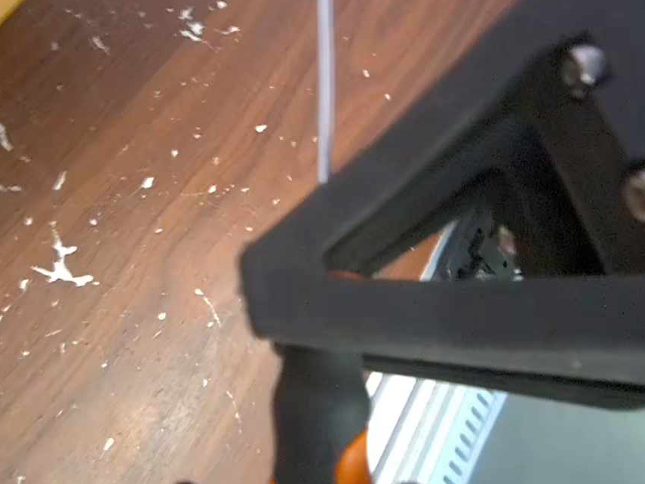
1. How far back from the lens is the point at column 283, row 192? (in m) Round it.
0.33
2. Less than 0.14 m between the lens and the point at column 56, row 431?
No.
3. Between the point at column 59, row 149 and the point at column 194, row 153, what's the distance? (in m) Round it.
0.07
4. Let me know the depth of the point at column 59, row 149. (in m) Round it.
0.24
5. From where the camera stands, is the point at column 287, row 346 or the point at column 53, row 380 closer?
point at column 287, row 346
